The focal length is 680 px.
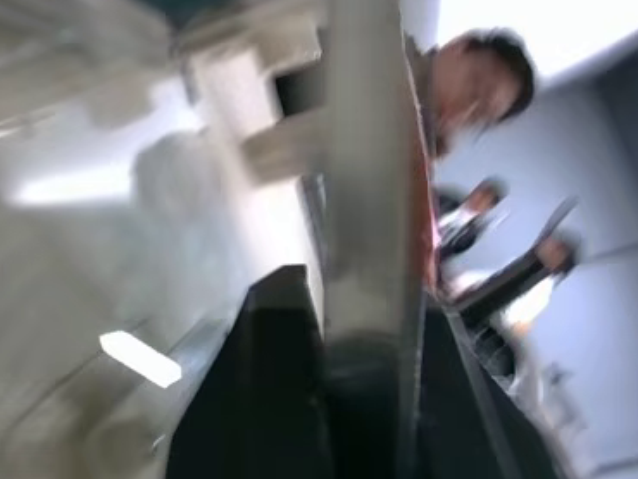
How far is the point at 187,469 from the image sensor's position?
6.1cm

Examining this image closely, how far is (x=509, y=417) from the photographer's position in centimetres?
6.8

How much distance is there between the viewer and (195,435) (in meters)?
0.063

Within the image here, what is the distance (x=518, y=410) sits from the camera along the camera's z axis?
69 millimetres

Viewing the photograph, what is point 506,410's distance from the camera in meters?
0.068

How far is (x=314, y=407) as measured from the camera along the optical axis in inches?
2.53

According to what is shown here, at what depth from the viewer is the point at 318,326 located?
73mm
